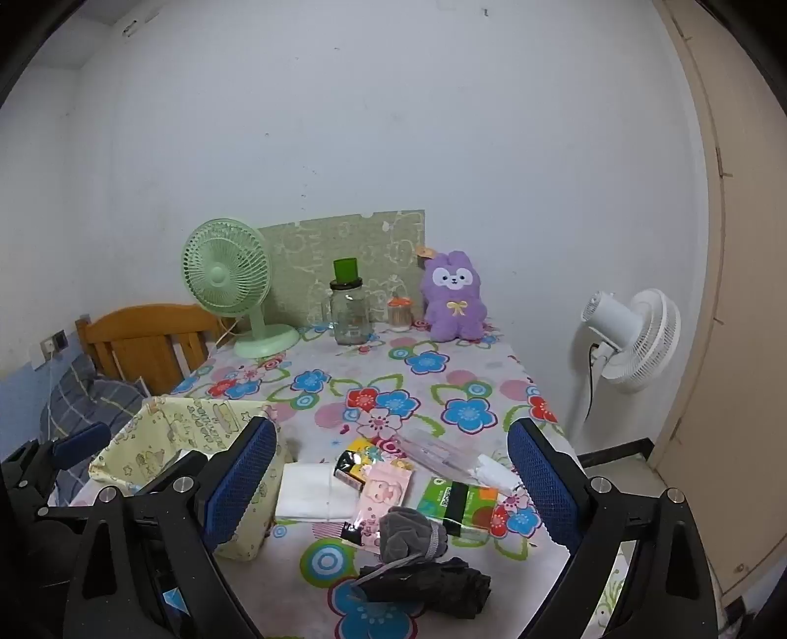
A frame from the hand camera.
- If someone pokes the left side of the purple plush from the camera's perspective, does it slide farther or closer with respect to the green desk fan?
- Farther.
- If the photo were rotated 180 degrees, would the green desk fan be to the left or right of the purple plush?
- Right.
